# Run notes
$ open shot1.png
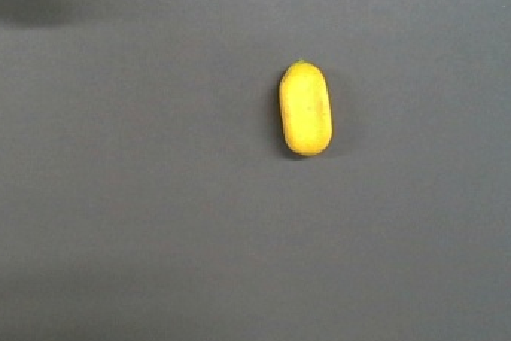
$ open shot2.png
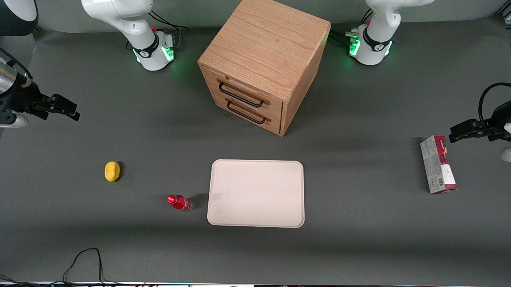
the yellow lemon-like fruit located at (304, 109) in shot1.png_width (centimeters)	4.7
